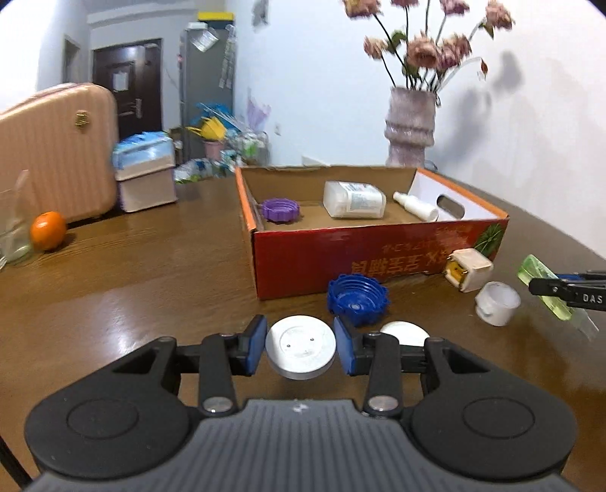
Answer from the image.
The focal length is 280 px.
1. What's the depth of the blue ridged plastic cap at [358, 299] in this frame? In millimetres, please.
231 millimetres
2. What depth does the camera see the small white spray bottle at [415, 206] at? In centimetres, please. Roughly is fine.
44 centimetres
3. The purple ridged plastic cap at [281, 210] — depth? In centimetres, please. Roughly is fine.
39 centimetres
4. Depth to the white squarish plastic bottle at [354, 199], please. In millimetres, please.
397 millimetres
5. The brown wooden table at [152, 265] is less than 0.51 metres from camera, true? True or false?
True
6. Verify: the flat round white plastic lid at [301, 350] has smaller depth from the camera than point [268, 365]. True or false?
True
